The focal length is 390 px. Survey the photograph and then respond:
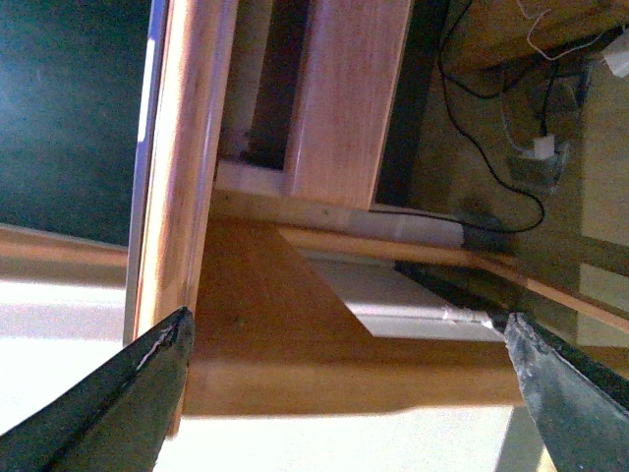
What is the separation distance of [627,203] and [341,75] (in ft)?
2.30

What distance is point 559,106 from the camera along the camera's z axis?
2.565ft

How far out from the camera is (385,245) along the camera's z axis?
0.77 m

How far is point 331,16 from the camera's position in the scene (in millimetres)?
166

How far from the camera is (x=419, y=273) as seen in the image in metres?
0.90

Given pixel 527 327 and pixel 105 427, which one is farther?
pixel 527 327

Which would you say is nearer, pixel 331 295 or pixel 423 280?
pixel 331 295

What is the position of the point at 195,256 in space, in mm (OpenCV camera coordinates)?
(-54, 7, 179)

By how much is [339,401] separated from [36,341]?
41.7 cm

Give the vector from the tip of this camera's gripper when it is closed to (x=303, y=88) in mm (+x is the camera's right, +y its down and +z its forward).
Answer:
(-14, -88, 70)

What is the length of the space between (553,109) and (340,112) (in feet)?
2.65

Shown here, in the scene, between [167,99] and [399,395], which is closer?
[167,99]

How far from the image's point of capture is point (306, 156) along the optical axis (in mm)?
177

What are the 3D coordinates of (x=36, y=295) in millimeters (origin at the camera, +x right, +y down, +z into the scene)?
(-368, 71, 516)

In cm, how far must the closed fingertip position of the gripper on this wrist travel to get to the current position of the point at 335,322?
20.1

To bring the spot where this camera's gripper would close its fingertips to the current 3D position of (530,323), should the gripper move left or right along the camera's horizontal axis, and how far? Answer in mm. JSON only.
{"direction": "right", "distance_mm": 43}

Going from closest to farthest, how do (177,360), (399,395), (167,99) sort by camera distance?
(177,360) → (167,99) → (399,395)

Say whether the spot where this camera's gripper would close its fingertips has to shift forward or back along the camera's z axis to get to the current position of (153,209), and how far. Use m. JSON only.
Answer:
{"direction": "forward", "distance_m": 0.068}

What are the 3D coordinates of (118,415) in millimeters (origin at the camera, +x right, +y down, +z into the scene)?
(-35, 31, 69)

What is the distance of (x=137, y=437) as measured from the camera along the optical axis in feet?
0.25

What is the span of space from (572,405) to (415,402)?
0.20 meters

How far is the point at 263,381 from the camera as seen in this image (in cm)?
22.3

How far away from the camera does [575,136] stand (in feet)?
2.45

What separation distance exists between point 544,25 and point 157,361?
2.935ft

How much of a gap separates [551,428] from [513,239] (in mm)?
858

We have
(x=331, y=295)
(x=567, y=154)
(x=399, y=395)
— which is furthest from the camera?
(x=567, y=154)

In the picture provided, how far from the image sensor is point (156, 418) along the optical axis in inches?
3.27
